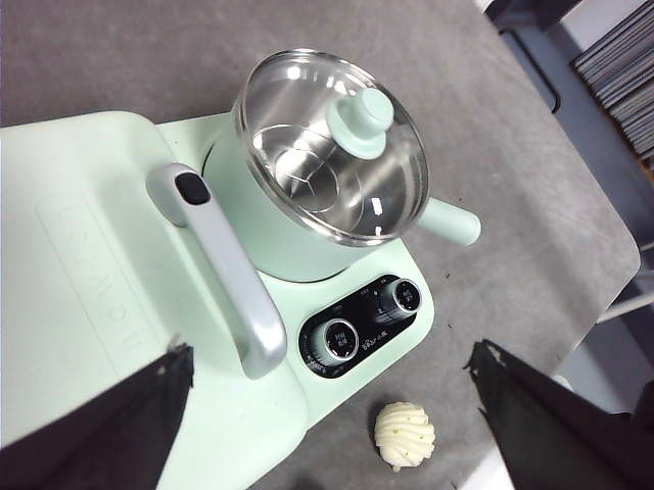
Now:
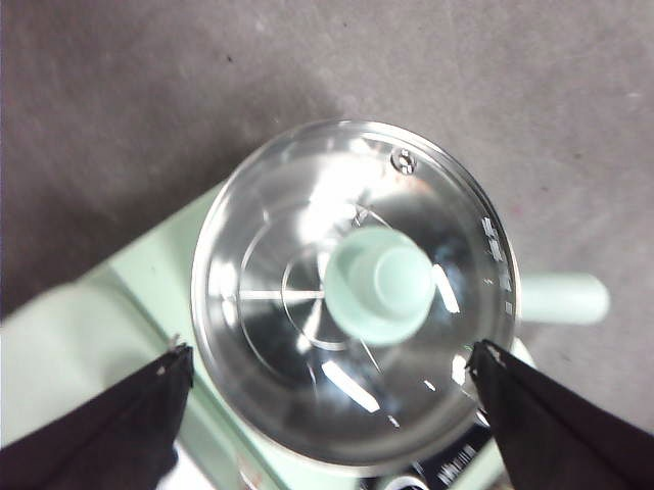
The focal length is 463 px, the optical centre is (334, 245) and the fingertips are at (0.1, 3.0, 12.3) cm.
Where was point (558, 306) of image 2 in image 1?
[451, 222]
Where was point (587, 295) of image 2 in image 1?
[468, 220]
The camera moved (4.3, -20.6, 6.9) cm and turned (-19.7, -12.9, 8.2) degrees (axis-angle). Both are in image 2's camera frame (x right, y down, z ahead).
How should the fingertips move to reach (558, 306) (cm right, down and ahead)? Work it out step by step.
Same point in image 1: (451, 222)
Lens distortion: small
Corrected for the turn = (451, 222) rotated by (19.7, 12.9, -8.2) degrees = (570, 13)
Parallax in y = 13 - 306 = -293 px
Pixels from centre = 13 - 245 = -232 px
Depth = (focal length × move down - pixels from centre × move ahead) / parallax = (463 × (-20.6) - (-232) × 6.9) / (-293) = (-9537.8 - (-1600.8)) / (-293) = -7937 / (-293) = 27.1 cm
Right of the camera = (x - centre x) × depth / focal length = (558 - 334) × 27.1 / 463 = 13.1 cm
Down from the camera = (y - centre y) × depth / focal length = (306 - 245) × 27.1 / 463 = 3.6 cm
Offset = (right, down, depth) - fingertips = (13.1, 3.6, 27.1) - (0.1, 3.0, 12.3) = (13.0, 0.6, 14.8) cm
Would the fingertips close on that exact spot? no
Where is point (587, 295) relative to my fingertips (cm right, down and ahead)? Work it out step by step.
Same point in image 1: (468, 220)
Lens distortion: small
Corrected for the turn = (468, 220) rotated by (19.7, 12.9, -8.2) degrees = (593, 6)
Parallax in y = 6 - 295 = -289 px
Pixels from centre = 6 - 245 = -239 px
Depth = (focal length × move down - pixels from centre × move ahead) / parallax = (463 × (-20.6) - (-239) × 6.9) / (-289) = (-9537.8 - (-1649.1)) / (-289) = -7888.7 / (-289) = 27.3 cm
Right of the camera = (x - centre x) × depth / focal length = (587 - 334) × 27.3 / 463 = 14.9 cm
Down from the camera = (y - centre y) × depth / focal length = (295 - 245) × 27.3 / 463 = 2.9 cm
Offset = (right, down, depth) - fingertips = (14.9, 2.9, 27.3) - (0.1, 3.0, 12.3) = (14.8, -0.1, 15.0) cm
Would the fingertips close on that exact spot? no
